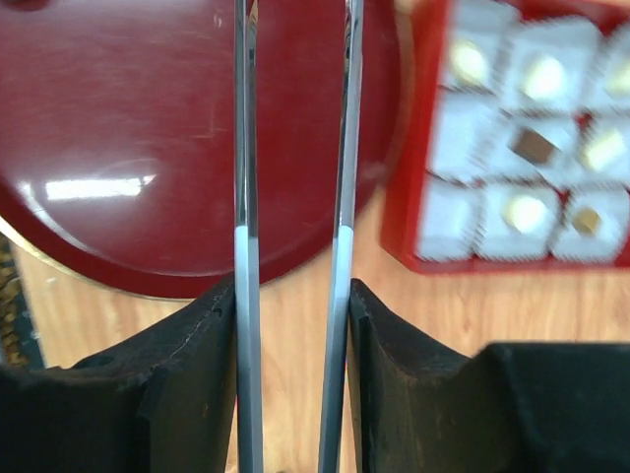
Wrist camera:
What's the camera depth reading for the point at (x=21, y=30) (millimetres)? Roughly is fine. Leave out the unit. 256
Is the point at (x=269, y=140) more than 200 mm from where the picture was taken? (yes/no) Yes.
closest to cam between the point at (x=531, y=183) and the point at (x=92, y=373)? point at (x=92, y=373)
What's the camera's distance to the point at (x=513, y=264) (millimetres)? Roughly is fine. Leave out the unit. 363
